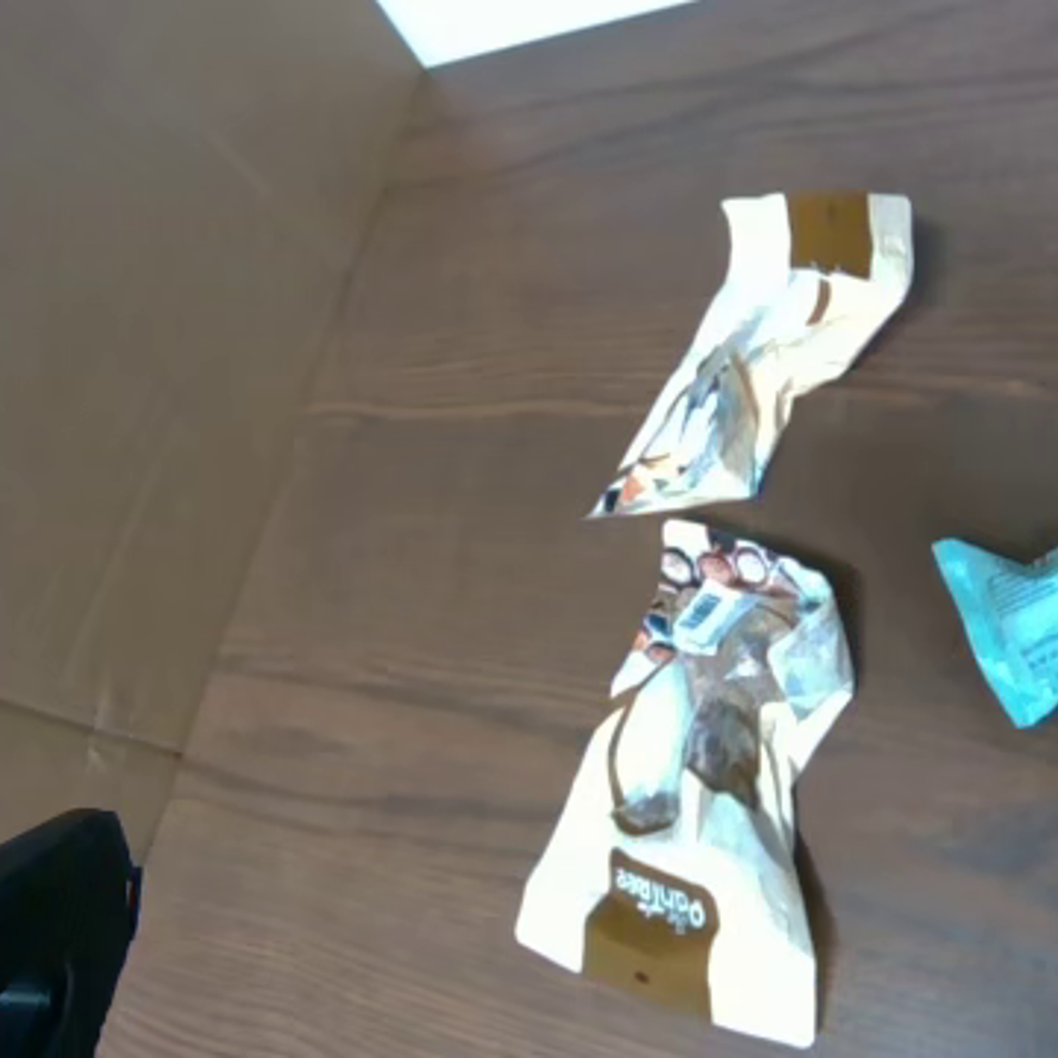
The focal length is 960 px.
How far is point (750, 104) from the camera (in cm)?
63.4
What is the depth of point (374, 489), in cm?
64.6
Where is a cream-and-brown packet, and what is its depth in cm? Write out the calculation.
Location: (665, 900)
Edge pixels: (655, 998), (815, 572)
Size in pixels = sqrt((815 - 655)^2 + (998 - 572)^2) = 455 px
Actual size ≈ 20.1 cm
Distance = focal length * actual size / size in pixels = 960 * 20.1 / 455 = 42.4 cm
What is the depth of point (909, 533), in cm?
46.9
